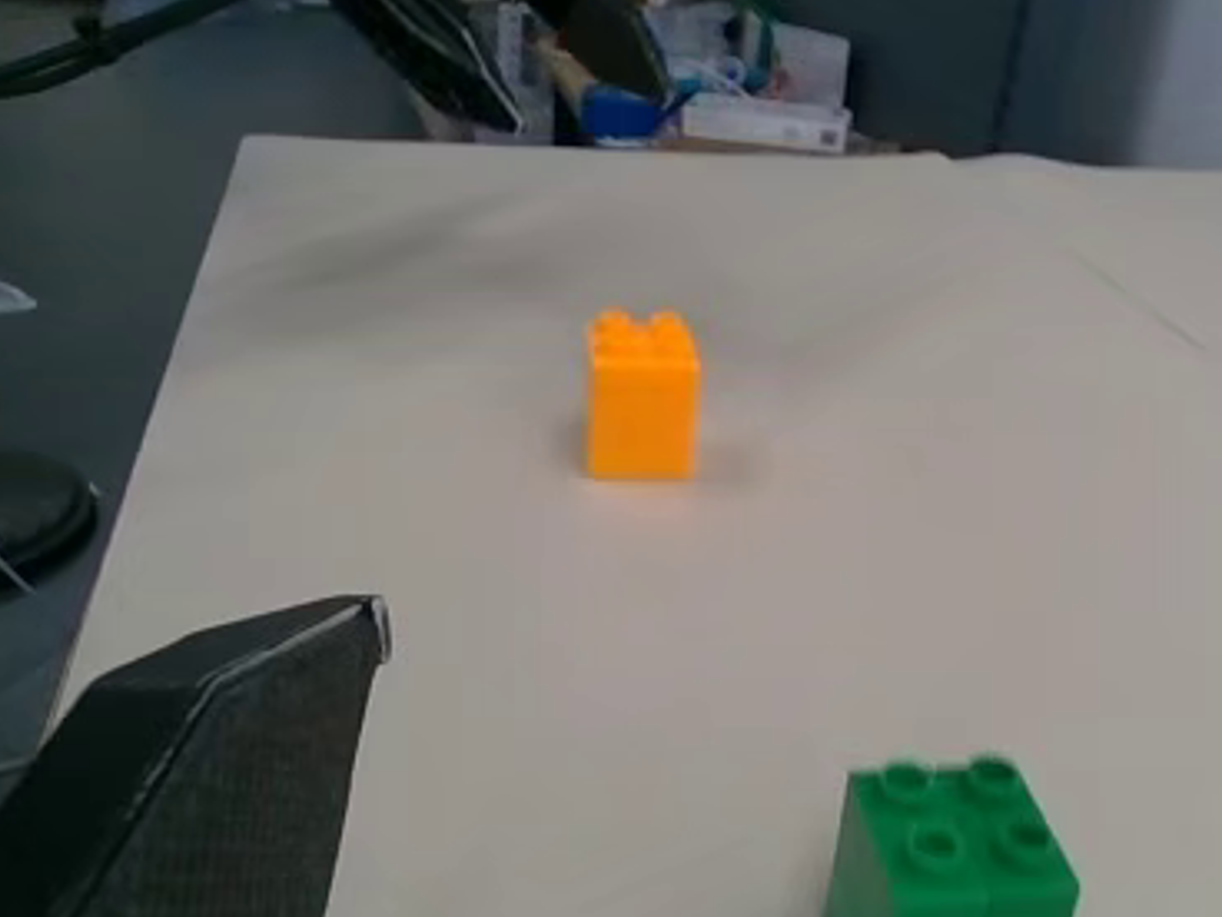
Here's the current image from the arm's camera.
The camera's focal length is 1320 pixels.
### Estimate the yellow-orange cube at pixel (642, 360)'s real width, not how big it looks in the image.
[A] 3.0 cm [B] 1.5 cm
[A]

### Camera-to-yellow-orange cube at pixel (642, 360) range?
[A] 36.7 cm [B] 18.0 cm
[A]

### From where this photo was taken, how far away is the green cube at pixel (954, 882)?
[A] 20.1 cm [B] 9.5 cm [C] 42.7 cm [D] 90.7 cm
[A]

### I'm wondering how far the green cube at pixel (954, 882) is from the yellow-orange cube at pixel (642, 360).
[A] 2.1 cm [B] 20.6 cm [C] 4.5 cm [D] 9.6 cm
[B]

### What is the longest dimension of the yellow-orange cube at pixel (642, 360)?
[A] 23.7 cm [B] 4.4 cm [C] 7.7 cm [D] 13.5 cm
[B]

